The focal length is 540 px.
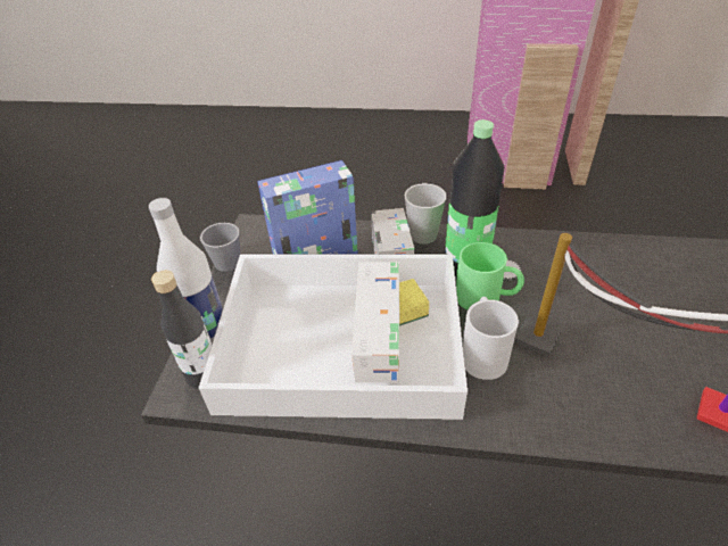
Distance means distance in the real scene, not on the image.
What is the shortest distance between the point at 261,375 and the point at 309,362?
8.5cm

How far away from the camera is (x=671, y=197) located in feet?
8.481

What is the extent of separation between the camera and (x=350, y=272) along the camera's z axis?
1.033m

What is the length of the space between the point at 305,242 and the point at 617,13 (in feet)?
6.169

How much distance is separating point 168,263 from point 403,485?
1.117 m

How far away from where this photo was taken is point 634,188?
2650 mm

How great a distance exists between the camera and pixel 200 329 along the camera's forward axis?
0.830 meters

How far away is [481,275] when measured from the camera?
93.3cm

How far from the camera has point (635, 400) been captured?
2.790 ft

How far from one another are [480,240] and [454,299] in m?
0.141

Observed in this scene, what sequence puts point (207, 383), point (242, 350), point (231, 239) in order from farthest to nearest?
point (231, 239) → point (242, 350) → point (207, 383)

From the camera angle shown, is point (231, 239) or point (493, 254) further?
point (231, 239)

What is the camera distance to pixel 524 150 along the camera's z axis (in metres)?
2.538

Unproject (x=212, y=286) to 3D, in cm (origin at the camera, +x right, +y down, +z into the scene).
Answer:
(-24.8, 2.1, 87.9)

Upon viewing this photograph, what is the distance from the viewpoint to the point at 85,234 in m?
2.556

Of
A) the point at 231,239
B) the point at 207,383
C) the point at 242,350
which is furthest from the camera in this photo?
the point at 231,239

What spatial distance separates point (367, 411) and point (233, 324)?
0.292 meters

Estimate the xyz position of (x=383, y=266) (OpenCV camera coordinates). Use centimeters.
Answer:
(3.4, -1.1, 93.2)

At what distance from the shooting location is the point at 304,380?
0.900 metres

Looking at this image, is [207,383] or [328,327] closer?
[207,383]

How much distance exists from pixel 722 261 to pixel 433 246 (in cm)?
57.0

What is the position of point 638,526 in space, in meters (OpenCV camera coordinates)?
(0.770, 0.709, 1.508)
